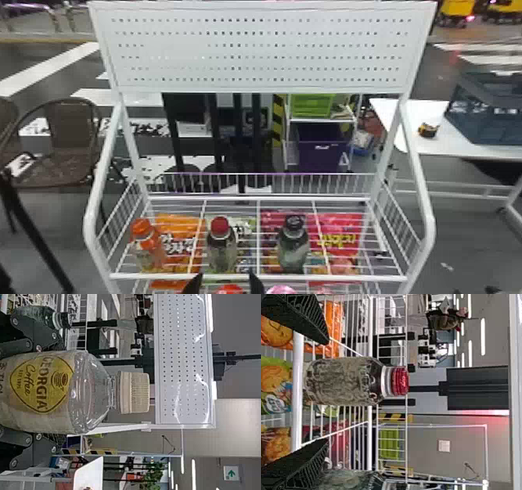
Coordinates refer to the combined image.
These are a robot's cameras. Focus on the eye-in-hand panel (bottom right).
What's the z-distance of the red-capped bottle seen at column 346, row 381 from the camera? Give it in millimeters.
217
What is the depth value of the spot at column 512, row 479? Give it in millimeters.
378
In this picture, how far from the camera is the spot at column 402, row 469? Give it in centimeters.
203.8
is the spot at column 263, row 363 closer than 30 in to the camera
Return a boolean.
True
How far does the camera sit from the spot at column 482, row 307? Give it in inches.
225.5
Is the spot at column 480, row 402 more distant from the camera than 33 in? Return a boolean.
True
